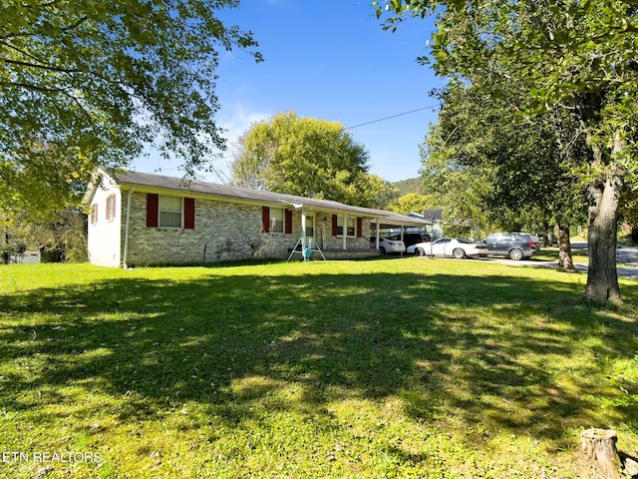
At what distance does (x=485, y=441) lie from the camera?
2467 millimetres

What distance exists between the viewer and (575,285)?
8.91m

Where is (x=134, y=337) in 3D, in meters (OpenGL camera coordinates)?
(-2.32, -1.23, -4.29)

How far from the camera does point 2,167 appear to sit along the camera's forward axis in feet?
22.7

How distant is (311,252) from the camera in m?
16.8

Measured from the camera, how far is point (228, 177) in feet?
107

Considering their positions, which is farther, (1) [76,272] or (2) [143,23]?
(1) [76,272]

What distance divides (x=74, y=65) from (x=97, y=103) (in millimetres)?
699

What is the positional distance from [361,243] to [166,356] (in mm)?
18758

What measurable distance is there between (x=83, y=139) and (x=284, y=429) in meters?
6.98

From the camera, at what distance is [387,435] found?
2494mm

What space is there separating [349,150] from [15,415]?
117 feet

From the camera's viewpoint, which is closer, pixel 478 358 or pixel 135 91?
pixel 478 358

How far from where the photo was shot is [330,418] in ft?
8.75

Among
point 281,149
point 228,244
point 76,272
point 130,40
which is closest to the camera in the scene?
point 130,40

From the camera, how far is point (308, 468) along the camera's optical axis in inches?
84.7

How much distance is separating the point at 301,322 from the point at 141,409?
2.66 meters

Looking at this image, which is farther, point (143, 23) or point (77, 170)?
point (77, 170)

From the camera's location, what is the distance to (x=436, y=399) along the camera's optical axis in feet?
9.82

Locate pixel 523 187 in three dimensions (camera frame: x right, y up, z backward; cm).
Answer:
(582, 149, -970)

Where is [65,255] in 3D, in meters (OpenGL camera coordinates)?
(-13.62, -0.88, -18.34)

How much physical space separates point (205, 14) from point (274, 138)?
2864 centimetres

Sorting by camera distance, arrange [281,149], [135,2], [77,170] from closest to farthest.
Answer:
[135,2] < [77,170] < [281,149]
